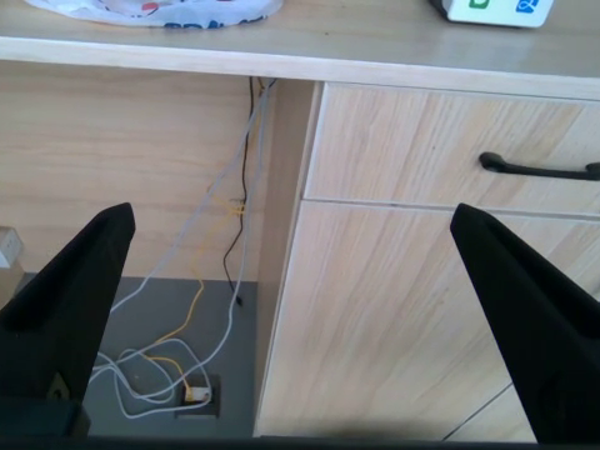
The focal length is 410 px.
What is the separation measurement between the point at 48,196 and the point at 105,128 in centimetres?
29.0

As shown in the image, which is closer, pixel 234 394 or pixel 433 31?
pixel 433 31

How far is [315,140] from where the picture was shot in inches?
15.37

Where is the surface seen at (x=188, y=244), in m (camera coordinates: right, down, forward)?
(-0.319, 0.059, 1.190)

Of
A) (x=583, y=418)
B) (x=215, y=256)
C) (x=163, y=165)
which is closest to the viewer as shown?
(x=583, y=418)

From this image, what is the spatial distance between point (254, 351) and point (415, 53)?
38.35 inches

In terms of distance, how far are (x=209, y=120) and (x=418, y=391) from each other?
2.262 ft

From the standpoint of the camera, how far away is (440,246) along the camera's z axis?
50.9cm

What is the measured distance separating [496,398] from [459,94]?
2.227 ft

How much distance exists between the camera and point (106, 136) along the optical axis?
93.4cm

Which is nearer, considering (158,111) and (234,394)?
(158,111)

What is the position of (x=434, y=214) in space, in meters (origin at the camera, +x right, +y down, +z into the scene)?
(0.144, -0.010, 0.470)

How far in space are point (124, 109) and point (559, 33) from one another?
77.5 centimetres

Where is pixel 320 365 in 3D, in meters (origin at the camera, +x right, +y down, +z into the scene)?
(0.034, 0.239, 0.715)

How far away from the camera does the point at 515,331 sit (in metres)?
0.10

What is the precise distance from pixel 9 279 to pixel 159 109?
72.6 cm

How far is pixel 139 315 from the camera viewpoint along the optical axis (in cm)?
119.7

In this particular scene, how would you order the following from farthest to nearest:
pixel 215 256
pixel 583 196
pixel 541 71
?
pixel 215 256 > pixel 583 196 > pixel 541 71

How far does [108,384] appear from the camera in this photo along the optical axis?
106.5 cm

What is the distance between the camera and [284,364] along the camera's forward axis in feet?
2.32

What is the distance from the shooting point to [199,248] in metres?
1.20

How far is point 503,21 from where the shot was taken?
42.9 cm

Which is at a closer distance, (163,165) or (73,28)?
(73,28)
